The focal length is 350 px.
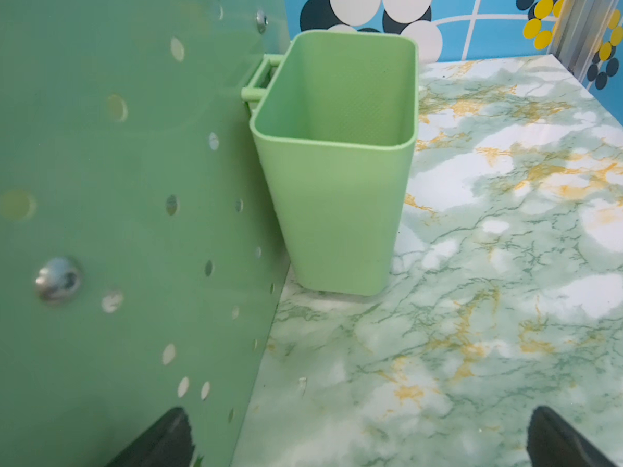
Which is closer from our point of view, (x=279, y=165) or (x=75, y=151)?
(x=75, y=151)

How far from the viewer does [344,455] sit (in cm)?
15.7

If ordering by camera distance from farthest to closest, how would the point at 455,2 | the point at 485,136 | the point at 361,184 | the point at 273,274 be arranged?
the point at 455,2 → the point at 485,136 → the point at 273,274 → the point at 361,184

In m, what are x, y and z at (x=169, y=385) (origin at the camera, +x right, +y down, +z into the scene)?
(-0.041, 0.042, 0.110)

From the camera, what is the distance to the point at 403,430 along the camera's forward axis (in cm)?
16.1

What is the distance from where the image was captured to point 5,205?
0.066 meters

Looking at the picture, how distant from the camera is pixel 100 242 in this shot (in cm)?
8.4

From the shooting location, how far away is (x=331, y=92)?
0.197m

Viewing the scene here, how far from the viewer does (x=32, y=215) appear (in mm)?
70

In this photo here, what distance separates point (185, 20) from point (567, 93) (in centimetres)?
38.5

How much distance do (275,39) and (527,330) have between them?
0.648 feet

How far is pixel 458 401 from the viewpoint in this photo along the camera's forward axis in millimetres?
166

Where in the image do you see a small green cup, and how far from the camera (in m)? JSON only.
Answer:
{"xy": [333, 165], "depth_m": 0.129}

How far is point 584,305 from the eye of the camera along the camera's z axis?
0.190 m

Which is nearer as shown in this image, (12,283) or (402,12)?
(12,283)

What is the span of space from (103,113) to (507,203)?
25.2 cm

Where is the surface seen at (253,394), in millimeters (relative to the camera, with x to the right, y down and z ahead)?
(-27, 75, 178)

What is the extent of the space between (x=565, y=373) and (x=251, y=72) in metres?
0.205
